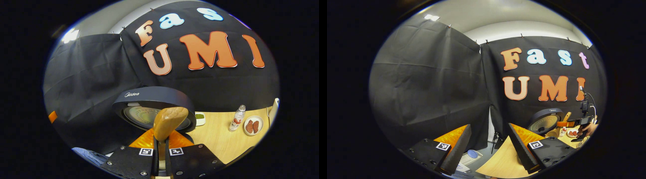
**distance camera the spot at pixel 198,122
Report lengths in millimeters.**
~458 mm

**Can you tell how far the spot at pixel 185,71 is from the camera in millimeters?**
~588 mm

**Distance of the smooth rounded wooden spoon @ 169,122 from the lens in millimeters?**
~82 mm

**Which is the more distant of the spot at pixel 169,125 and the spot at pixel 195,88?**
The spot at pixel 195,88

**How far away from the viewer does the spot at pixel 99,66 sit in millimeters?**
~642 mm

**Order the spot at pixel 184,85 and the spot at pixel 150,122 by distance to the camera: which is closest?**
The spot at pixel 150,122

